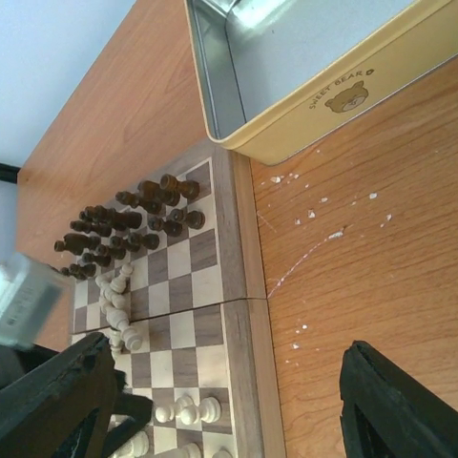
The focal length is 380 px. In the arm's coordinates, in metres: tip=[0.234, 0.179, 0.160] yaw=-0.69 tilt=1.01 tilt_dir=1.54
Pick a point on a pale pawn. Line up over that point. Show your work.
Pale pawn: at (208, 412)
Spot straight below the gripper: (430, 335)
Offset right in the picture ≈ -0.137 m
Offset up in the picture ≈ -0.052 m
Picture right, in the arm's axes = (cos(yaw), sin(yaw)) = (cos(-0.69), sin(-0.69)) = (0.771, -0.637)
Picture up, in the arm's axes = (-sin(yaw), cos(yaw)) = (0.637, 0.771)
Move = offset right × picture right + offset up × picture up = -0.137 × (0.771, -0.637) + (-0.052) × (0.637, 0.771) = (-0.139, 0.047) m
Target = tip + move = (0.234, 0.179) + (-0.139, 0.047) = (0.095, 0.226) m
Distance to move = √((-0.139)² + 0.047²) = 0.147 m
Lined up before the move (within 0.02 m)? 0.147 ≥ 0.02, so no
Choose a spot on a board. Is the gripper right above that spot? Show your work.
Board: at (195, 295)
Spot straight below the gripper: (430, 335)
Offset right in the picture ≈ -0.161 m
Offset up in the picture ≈ 0.029 m
Picture right, in the arm's axes = (cos(yaw), sin(yaw)) = (cos(-0.69), sin(-0.69)) = (0.771, -0.637)
Picture up, in the arm's axes = (-sin(yaw), cos(yaw)) = (0.637, 0.771)
Move = offset right × picture right + offset up × picture up = -0.161 × (0.771, -0.637) + 0.029 × (0.637, 0.771) = (-0.106, 0.125) m
Target = tip + move = (0.234, 0.179) + (-0.106, 0.125) = (0.128, 0.304) m
Distance to move = √((-0.106)² + 0.125²) = 0.164 m
Lined up (within 0.02 m)? 0.164 ≥ 0.02, so no
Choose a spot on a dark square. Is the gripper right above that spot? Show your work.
Dark square: at (203, 257)
Spot straight below the gripper: (430, 335)
Offset right in the picture ≈ -0.152 m
Offset up in the picture ≈ 0.059 m
Picture right, in the arm's axes = (cos(yaw), sin(yaw)) = (cos(-0.69), sin(-0.69)) = (0.771, -0.637)
Picture up, in the arm's axes = (-sin(yaw), cos(yaw)) = (0.637, 0.771)
Move = offset right × picture right + offset up × picture up = -0.152 × (0.771, -0.637) + 0.059 × (0.637, 0.771) = (-0.080, 0.142) m
Target = tip + move = (0.234, 0.179) + (-0.080, 0.142) = (0.154, 0.321) m
Distance to move = √((-0.080)² + 0.142²) = 0.163 m
Lined up (within 0.02 m)? 0.163 ≥ 0.02, so no
